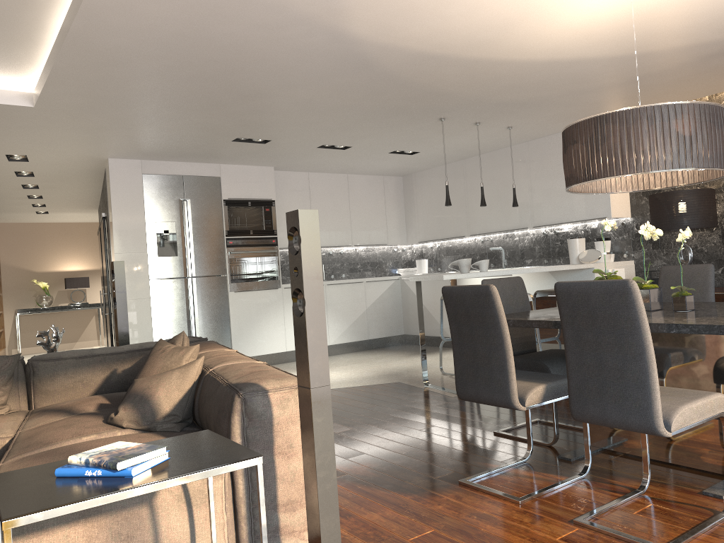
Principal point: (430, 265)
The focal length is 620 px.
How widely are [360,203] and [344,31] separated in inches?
208

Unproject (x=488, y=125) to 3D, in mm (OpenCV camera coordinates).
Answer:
(607, -1446, 6433)

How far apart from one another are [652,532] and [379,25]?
298cm

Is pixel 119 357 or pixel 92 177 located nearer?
pixel 119 357

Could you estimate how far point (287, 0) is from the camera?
324cm

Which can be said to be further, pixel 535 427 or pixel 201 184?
pixel 201 184

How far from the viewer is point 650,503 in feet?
8.60

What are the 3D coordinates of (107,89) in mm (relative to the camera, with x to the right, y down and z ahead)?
(-2314, -1260, 4455)

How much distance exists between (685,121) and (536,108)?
320 cm

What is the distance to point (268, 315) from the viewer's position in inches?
305

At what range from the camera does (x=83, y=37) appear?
3.52 metres

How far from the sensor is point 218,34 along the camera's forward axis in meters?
3.62

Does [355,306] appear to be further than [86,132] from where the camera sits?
Yes

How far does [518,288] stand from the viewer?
4069mm

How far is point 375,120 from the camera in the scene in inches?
232

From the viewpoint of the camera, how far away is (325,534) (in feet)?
6.59

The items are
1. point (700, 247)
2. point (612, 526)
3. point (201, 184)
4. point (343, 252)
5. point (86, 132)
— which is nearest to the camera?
point (612, 526)

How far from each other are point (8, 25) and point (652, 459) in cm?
442

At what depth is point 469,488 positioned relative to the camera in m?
2.95

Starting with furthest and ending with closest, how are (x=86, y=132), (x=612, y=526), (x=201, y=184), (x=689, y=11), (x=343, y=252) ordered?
(x=343, y=252) → (x=201, y=184) → (x=86, y=132) → (x=689, y=11) → (x=612, y=526)

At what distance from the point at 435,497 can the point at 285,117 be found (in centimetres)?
383

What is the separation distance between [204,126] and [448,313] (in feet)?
12.4

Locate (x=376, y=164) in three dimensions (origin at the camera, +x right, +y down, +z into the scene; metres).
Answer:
(-0.71, -1.34, 8.24)
